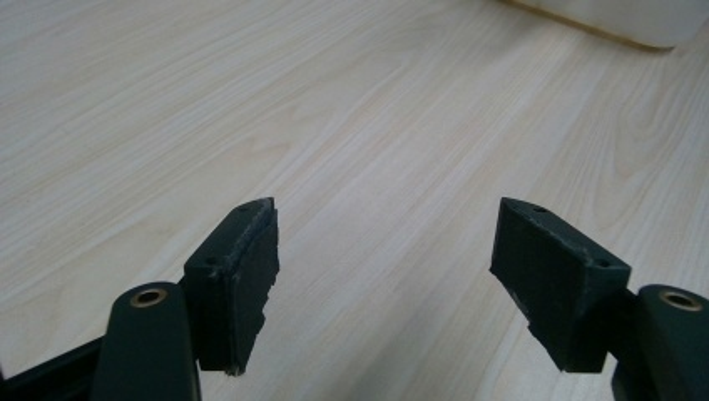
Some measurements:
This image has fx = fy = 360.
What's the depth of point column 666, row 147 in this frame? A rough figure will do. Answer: 216 millimeters.
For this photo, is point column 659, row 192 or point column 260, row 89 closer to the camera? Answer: Point column 659, row 192.
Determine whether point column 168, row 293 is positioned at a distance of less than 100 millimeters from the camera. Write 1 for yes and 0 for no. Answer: 1
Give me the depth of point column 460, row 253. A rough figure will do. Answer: 175 millimeters.
